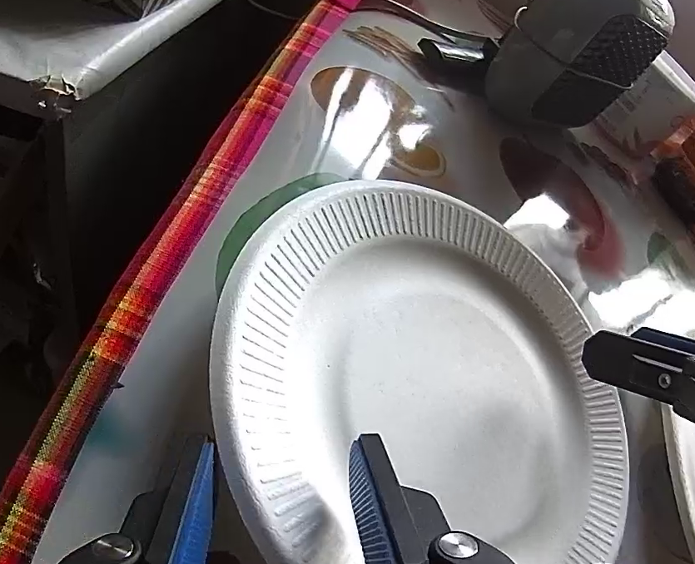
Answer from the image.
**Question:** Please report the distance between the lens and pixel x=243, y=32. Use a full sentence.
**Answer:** The distance from the camera to pixel x=243, y=32 is 41.4 centimeters.

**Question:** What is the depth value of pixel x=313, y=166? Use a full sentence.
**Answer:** The range from the camera to pixel x=313, y=166 is 21.0 centimeters.

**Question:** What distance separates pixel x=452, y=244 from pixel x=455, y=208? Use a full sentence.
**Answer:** Pixel x=452, y=244 and pixel x=455, y=208 are 1.6 centimeters apart.

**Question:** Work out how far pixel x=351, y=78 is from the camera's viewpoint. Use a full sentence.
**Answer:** Pixel x=351, y=78 is at a depth of 26.2 centimeters.

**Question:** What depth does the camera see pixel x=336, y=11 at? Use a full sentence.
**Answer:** The depth of pixel x=336, y=11 is 31.4 centimeters.

